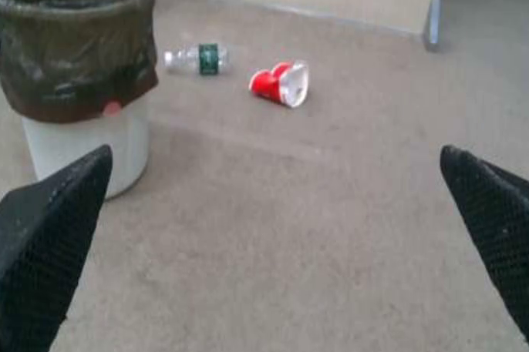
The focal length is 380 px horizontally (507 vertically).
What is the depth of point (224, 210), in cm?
62.4
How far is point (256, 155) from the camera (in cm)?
75.8
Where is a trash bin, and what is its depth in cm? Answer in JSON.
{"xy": [78, 48], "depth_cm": 51.9}
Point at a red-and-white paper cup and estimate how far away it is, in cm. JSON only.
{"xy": [283, 85], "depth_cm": 92.8}
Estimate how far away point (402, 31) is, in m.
1.478
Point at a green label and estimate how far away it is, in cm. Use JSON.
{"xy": [209, 50], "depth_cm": 103.6}
